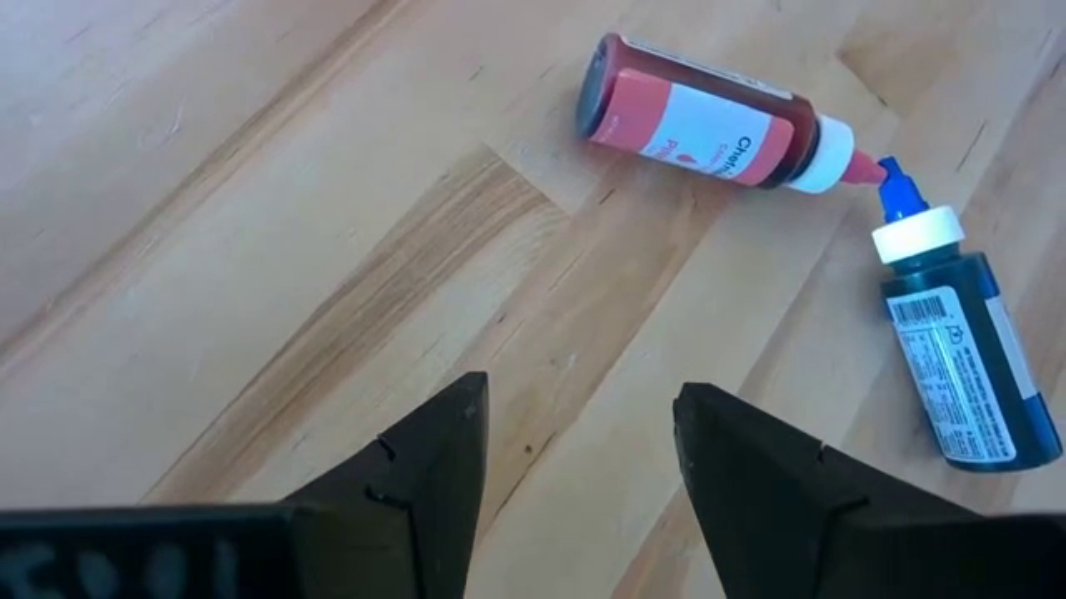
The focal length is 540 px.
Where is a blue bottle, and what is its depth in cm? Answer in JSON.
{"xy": [950, 340], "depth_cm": 19.2}
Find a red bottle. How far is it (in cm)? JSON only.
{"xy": [708, 133], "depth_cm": 17.7}
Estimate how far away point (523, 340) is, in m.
0.180
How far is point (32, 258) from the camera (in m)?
0.150
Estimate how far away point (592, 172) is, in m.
0.197
